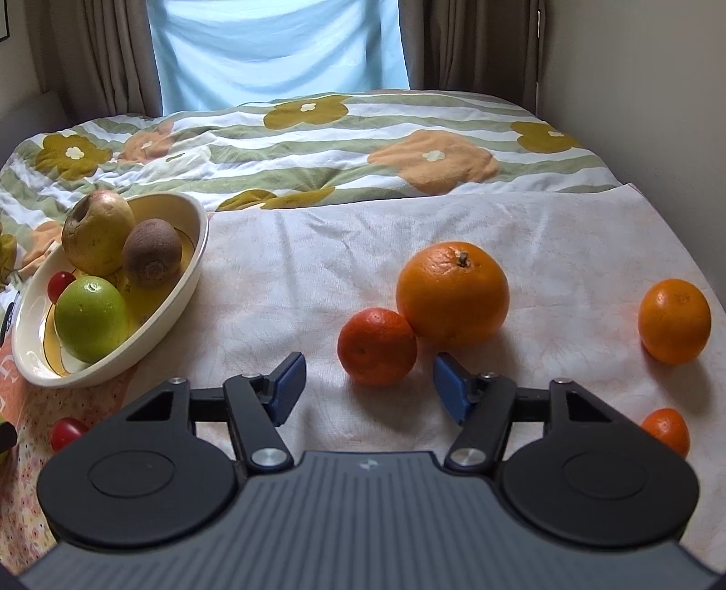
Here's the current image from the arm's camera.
I need to know whether the orange near column 452, row 292 is too wide for fingers that open to 30 millimetres. Is it? Answer yes or no.

Yes

Seen from the wrist camera, is moving the brown kiwi toward the white cloth near column 283, row 277 a move to the right or to the left?

right

Relative to the white cloth near column 283, row 277, which way is the green apple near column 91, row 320 in the photo: right or left?

left

If the green apple near column 91, row 320 had to go to where the orange near column 452, row 292 is, what would the move be in the camera's left/right, up/down and forward/back directions? In millimetres, please. Use signs: + is left and down and forward.

-199, -18, +11

Relative to the green apple, is the white cloth near column 283, row 277 closer to or farther from the camera?

farther

